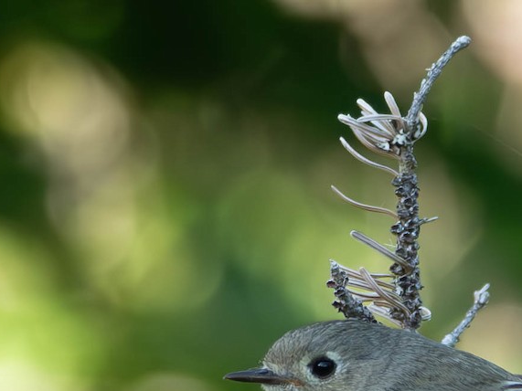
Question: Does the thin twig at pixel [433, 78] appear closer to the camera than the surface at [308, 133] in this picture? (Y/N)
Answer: Y

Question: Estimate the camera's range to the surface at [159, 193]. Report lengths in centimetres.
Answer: Around 40.8 centimetres.

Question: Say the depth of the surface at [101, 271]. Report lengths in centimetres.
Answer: Its depth is about 40.4 centimetres.

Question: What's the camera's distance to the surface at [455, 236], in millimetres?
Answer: Somewhere near 423 millimetres.

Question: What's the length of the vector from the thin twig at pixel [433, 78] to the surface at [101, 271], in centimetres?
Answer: About 15.2 centimetres apart.

